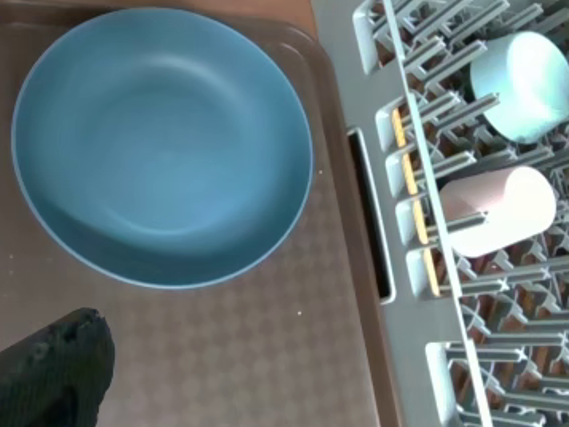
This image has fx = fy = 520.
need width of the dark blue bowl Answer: 201 millimeters
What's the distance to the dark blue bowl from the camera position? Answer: 396 millimeters
